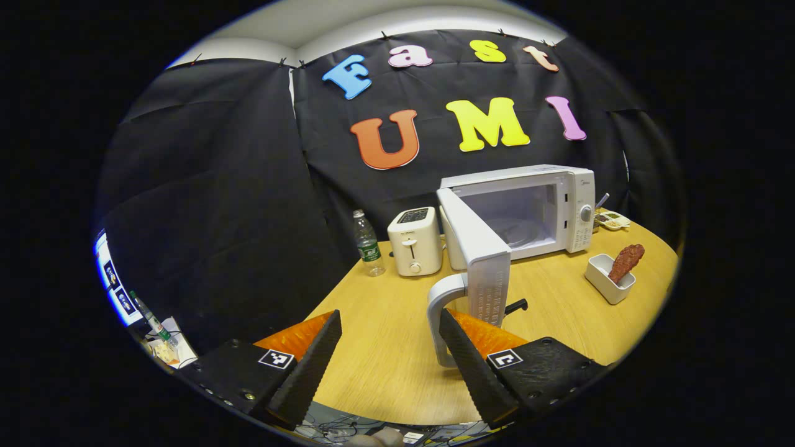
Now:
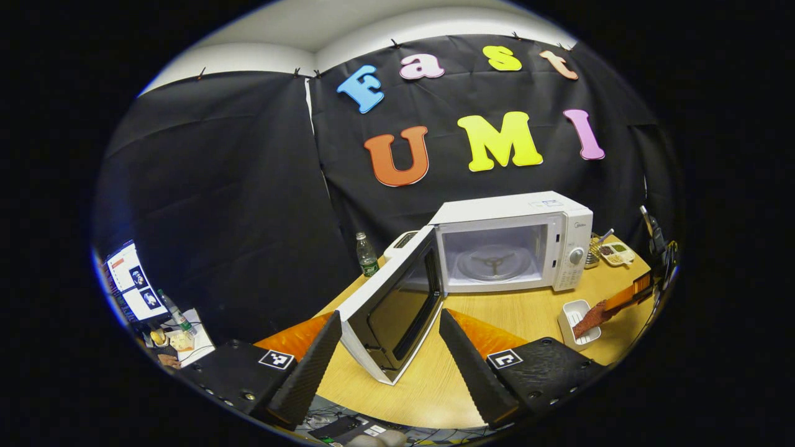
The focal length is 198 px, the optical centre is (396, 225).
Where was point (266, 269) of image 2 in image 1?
[247, 266]
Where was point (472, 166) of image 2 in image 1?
[463, 147]
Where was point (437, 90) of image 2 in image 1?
[425, 78]
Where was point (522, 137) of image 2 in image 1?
[508, 120]
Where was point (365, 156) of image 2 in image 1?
[351, 141]
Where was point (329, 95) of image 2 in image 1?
[314, 83]
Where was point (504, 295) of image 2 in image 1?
[523, 263]
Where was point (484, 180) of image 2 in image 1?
[475, 160]
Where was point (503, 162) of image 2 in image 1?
[493, 143]
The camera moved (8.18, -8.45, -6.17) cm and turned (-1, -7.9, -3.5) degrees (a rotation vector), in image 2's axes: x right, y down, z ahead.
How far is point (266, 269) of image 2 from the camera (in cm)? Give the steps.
In image 1: (247, 266)
Lens distortion: too large to triangulate
Depth by eye: about 72.5 cm
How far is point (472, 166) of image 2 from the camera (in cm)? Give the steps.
In image 1: (463, 147)
Lens distortion: too large to triangulate
Depth by eye: about 74.8 cm
